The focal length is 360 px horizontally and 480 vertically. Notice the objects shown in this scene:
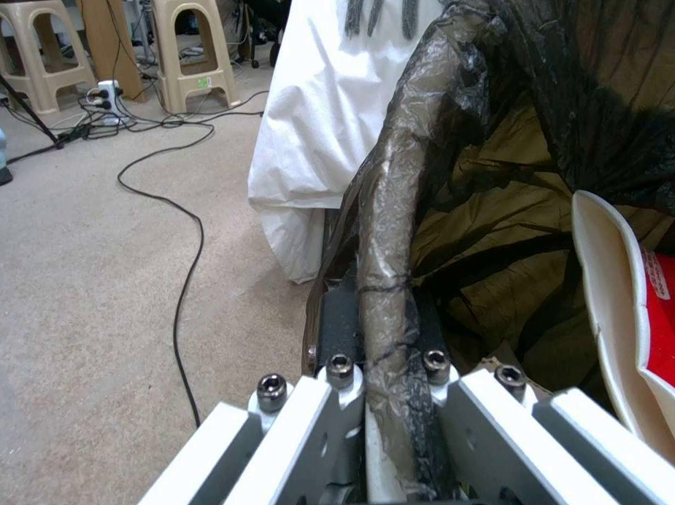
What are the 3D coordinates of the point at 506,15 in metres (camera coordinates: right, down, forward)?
(0.073, -0.077, 0.152)

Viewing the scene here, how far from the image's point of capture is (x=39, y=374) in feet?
2.000

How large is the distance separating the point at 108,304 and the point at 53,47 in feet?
5.750

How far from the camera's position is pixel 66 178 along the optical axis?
116.1cm

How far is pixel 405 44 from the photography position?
472 millimetres

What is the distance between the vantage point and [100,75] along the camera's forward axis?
1.828 metres

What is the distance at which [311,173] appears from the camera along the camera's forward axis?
558 millimetres

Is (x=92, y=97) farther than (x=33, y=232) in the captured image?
Yes

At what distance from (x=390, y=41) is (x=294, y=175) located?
0.662 ft

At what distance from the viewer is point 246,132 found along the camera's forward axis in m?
1.443

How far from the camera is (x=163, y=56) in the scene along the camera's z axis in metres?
1.589

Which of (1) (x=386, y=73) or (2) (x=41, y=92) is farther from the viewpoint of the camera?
(2) (x=41, y=92)

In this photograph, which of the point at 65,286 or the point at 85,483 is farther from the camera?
the point at 65,286

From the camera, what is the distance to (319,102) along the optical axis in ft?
1.697

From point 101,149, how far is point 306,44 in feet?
3.861

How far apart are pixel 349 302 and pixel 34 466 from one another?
0.612 meters

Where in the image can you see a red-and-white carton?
(652, 316)

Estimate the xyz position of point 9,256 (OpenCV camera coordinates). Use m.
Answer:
(-0.791, 0.008, 0.859)
